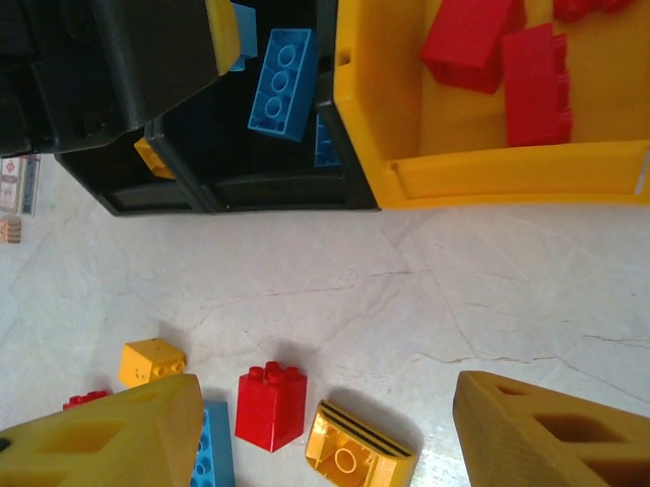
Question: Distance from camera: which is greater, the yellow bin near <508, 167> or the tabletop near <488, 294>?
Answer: tabletop

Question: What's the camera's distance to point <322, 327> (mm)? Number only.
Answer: 256

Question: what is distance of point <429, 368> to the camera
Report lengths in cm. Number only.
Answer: 21.8

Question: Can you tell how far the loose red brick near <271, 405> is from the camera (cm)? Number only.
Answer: 23.6

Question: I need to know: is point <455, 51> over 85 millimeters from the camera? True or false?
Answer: true

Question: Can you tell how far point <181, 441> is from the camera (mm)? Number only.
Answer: 82

